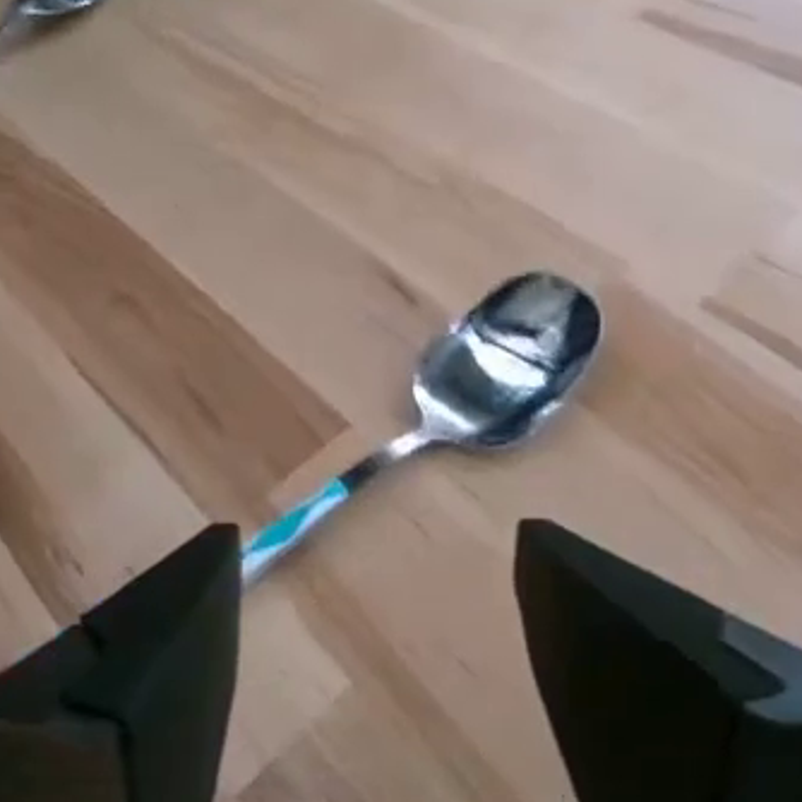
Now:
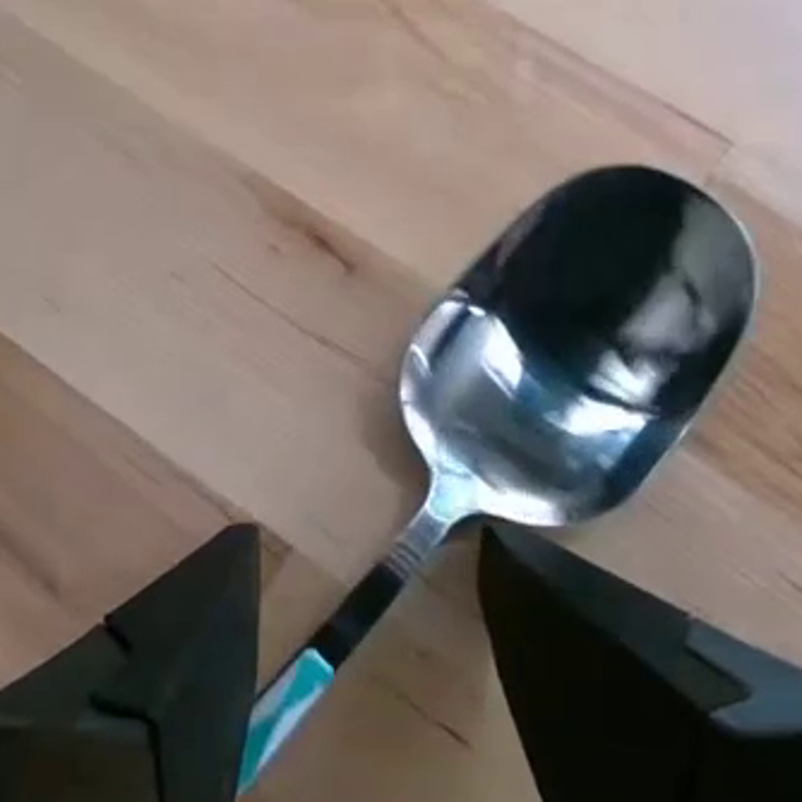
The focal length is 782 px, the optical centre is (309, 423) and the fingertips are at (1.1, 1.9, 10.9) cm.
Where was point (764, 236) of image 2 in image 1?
[636, 311]
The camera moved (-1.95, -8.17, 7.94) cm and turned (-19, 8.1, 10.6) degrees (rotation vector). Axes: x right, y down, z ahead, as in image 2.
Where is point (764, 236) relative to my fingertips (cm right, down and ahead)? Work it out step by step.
Match in image 1: (636, 311)
Lens distortion: small
Corrected for the turn = (636, 311) rotated by (19, -8.1, -10.6) degrees = (491, -19)
Shift in x = 491 - 764 = -273 px
Pixels from centre = 491 - 309 = 182 px
Depth = (focal length * move right - pixels from centre * move ahead) / shift = (782 * (-1.95) - 182 * 7.94) / (-273) = (-1524.9 - 1445.08) / (-273) = -2969.98 / (-273) = 10.9 cm
Right of the camera = (x - centre x) * depth / focal length = (764 - 309) * 10.9 / 782 = 6.3 cm
Down from the camera = (y - centre y) * depth / focal length = (236 - 423) * 10.9 / 782 = -2.6 cm
Offset = (right, down, depth) - fingertips = (6.3, -2.6, 10.9) - (1.1, 1.9, 10.9) = (5.2, -4.5, 0.0) cm
If I closed now, would that point be between the fingertips? no
